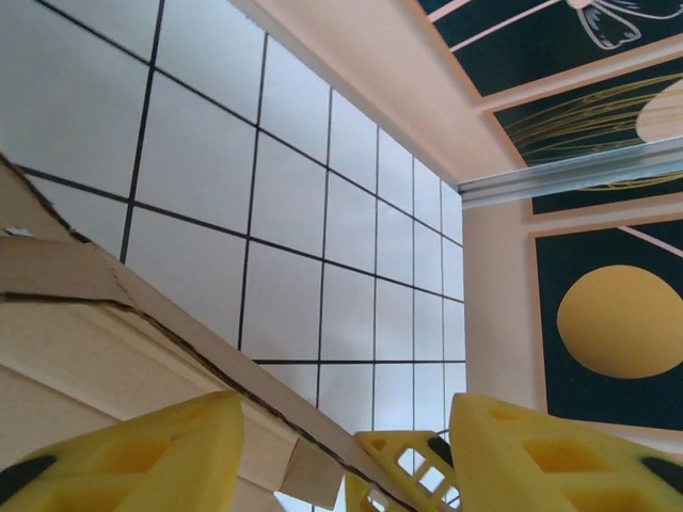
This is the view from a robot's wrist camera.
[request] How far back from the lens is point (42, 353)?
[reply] 22.2 cm
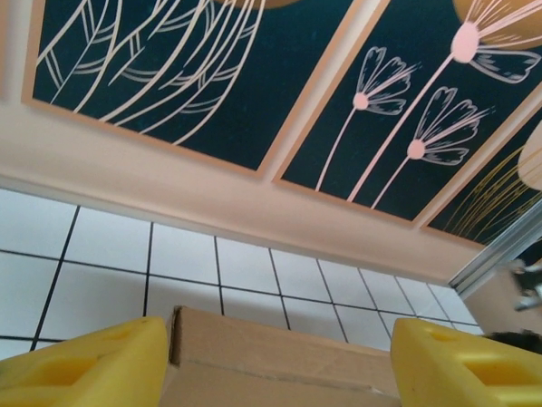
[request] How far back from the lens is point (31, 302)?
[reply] 36.6 cm
